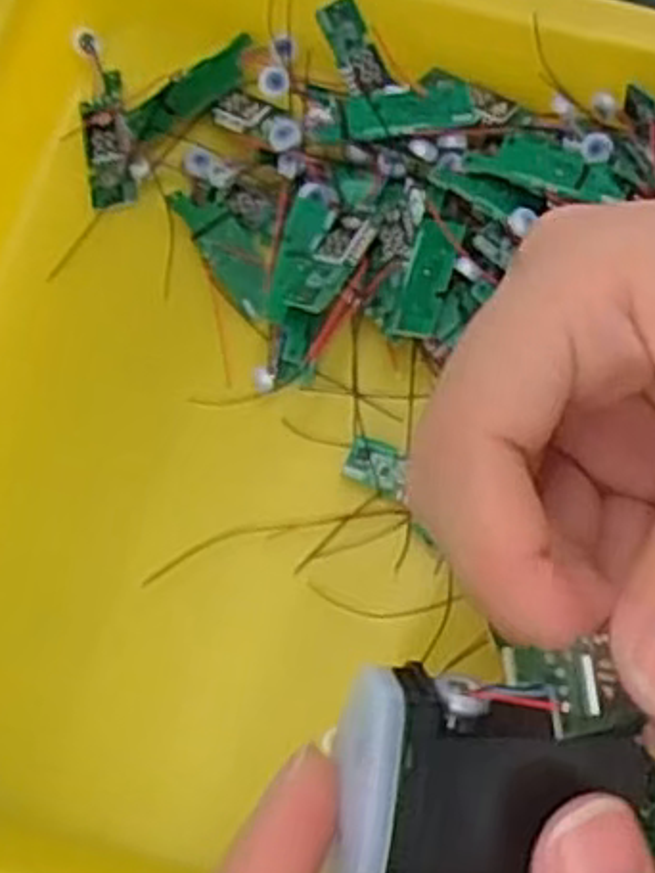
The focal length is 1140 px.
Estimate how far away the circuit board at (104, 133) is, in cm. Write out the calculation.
Opposite edges: (102, 75), (117, 207)
True span ~ 3.7 cm
Apparent span = sqrt((117 - 102)**2 + (207 - 75)**2) = 133 px
Distance from the camera = focal length * true span / apparent span = 1140 * 3.7 / 133 = 31.7 cm
